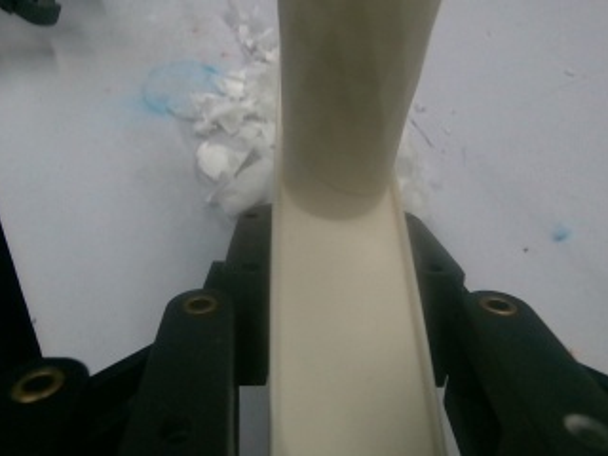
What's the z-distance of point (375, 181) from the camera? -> ~0.092 m
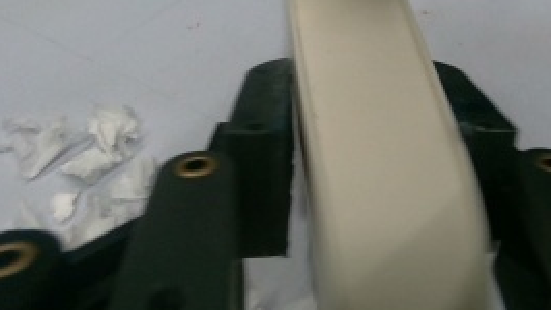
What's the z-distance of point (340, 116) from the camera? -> ~0.083 m
